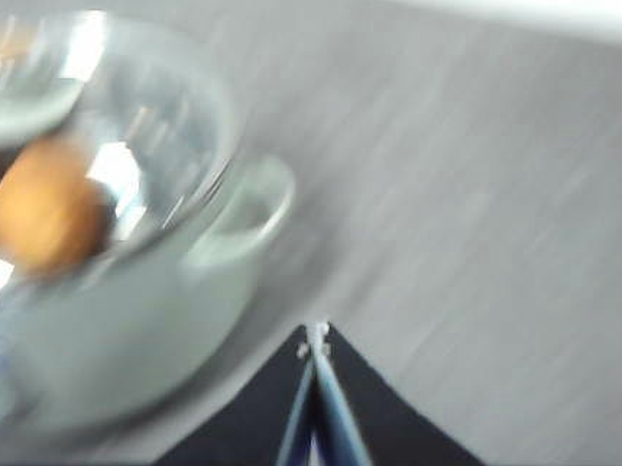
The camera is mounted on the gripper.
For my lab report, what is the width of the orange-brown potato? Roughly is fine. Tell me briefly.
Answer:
7 centimetres or so.
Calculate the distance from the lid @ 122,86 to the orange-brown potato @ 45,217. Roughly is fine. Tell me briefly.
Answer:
Roughly 11 centimetres.
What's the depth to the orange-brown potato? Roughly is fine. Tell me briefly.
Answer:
Looks like 38 centimetres.
